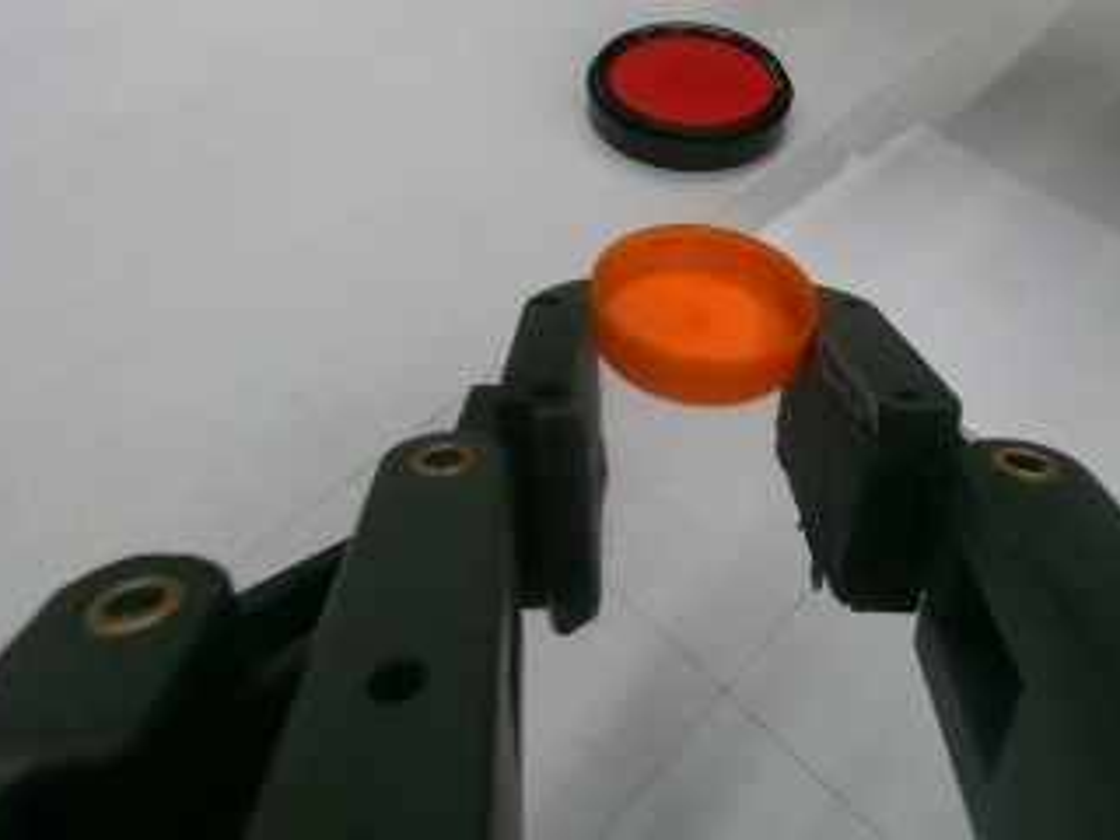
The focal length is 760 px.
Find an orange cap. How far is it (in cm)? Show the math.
Pixel: (705, 313)
Edges: (593, 315), (817, 315)
Apparent span = 817 - 593 = 224 px
Real span ≈ 3.2 cm
Depth = focal length × real span / apparent span = 760 × 3.2 / 224 = 10.9 cm
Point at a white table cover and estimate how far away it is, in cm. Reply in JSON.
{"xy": [162, 264], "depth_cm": 20.9}
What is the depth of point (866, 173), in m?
0.250
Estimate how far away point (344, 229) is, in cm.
22.1
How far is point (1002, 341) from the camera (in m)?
0.209
